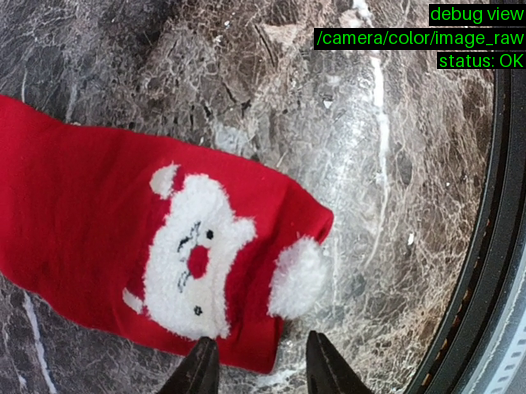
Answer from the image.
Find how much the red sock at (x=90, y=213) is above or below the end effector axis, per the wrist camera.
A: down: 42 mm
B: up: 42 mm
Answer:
B: up: 42 mm
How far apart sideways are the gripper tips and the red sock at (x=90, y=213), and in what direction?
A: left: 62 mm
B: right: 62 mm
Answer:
A: left: 62 mm
